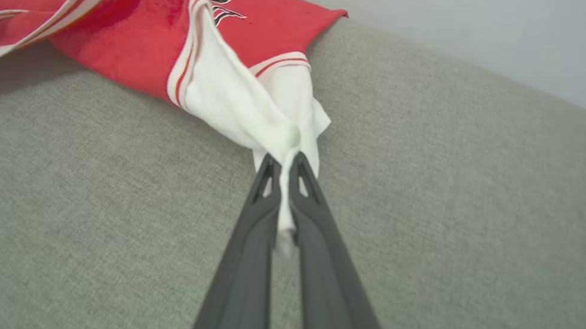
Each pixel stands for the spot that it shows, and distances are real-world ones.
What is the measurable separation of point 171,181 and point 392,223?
5.46 inches

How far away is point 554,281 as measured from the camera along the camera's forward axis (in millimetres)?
185

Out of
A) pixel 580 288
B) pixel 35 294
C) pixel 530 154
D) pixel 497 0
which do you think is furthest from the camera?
pixel 497 0

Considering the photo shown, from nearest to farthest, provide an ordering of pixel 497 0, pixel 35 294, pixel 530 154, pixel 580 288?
1. pixel 35 294
2. pixel 580 288
3. pixel 530 154
4. pixel 497 0

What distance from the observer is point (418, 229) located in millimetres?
185

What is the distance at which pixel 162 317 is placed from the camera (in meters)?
0.145

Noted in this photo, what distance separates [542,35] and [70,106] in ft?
1.824

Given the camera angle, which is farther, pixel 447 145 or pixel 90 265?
pixel 447 145

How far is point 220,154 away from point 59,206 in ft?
0.315

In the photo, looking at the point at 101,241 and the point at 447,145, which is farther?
the point at 447,145

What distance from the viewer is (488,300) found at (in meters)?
0.172

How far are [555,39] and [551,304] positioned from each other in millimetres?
388

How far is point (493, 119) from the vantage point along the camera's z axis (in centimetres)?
25.2

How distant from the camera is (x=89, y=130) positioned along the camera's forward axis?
18.4 cm

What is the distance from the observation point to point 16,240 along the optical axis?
14.9 centimetres

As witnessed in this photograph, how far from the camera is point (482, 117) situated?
0.250 metres

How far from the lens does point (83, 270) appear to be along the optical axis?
0.148 meters

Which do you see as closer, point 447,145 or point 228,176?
point 228,176

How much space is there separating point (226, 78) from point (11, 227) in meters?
0.147

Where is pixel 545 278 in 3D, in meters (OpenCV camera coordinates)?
(0.157, 0.071, 0.185)

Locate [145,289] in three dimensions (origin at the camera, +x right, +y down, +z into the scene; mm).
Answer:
(-75, 64, 148)

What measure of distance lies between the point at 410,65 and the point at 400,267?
0.626ft

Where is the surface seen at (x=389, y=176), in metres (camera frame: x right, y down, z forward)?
(0.066, 0.008, 0.201)
